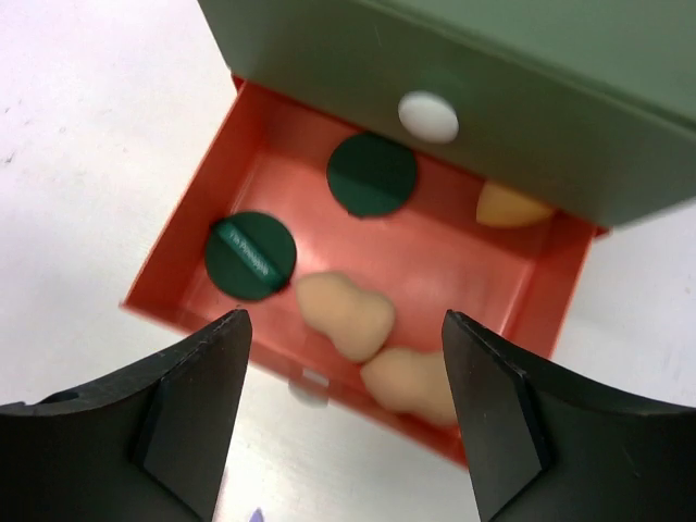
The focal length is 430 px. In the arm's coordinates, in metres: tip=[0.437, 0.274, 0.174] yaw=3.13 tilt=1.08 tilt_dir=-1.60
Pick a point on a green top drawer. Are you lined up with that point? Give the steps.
Green top drawer: at (571, 92)
Spot straight below the gripper: (342, 330)
Offset right in the image ≈ 0.065 m
Offset up in the image ≈ 0.061 m
Image right, in the arm's axes = (cos(yaw), sin(yaw)) = (cos(3.13), sin(3.13)) = (-1.000, 0.012)
Image up, in the arm's axes = (-sin(yaw), cos(yaw)) = (-0.012, -1.000)
Move = offset right · image right + offset up · image up = 0.065 · (-1.000, 0.012) + 0.061 · (-0.012, -1.000) = (-0.066, -0.060) m
Goal = tip + move = (0.437, 0.274) + (-0.066, -0.060) = (0.371, 0.214) m
Distance to move = √((-0.066)² + (-0.060)²) = 0.089 m
Lined up (within 0.02 m)? 0.089 ≥ 0.02, so no
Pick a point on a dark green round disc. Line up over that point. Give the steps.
Dark green round disc: at (250, 249)
Spot straight below the gripper: (342, 330)
Offset right in the image ≈ -0.052 m
Offset up in the image ≈ 0.046 m
Image right, in the arm's axes = (cos(yaw), sin(yaw)) = (cos(3.13), sin(3.13)) = (-1.000, 0.012)
Image up, in the arm's axes = (-sin(yaw), cos(yaw)) = (-0.012, -1.000)
Move = offset right · image right + offset up · image up = -0.052 · (-1.000, 0.012) + 0.046 · (-0.012, -1.000) = (0.051, -0.047) m
Goal = tip + move = (0.437, 0.274) + (0.051, -0.047) = (0.488, 0.227) m
Distance to move = √(0.051² + (-0.047)²) = 0.069 m
Lined up to begin with (within 0.02 m)? 0.069 ≥ 0.02, so no
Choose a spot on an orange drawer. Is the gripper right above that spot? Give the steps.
Orange drawer: at (426, 255)
Spot straight below the gripper: (342, 330)
Offset right in the image ≈ 0.049 m
Offset up in the image ≈ 0.046 m
Image right, in the arm's axes = (cos(yaw), sin(yaw)) = (cos(3.13), sin(3.13)) = (-1.000, 0.012)
Image up, in the arm's axes = (-sin(yaw), cos(yaw)) = (-0.012, -1.000)
Move = offset right · image right + offset up · image up = 0.049 · (-1.000, 0.012) + 0.046 · (-0.012, -1.000) = (-0.050, -0.045) m
Goal = tip + move = (0.437, 0.274) + (-0.050, -0.045) = (0.387, 0.229) m
Distance to move = √((-0.050)² + (-0.045)²) = 0.067 m
Lined up (within 0.02 m)? 0.067 ≥ 0.02, so no
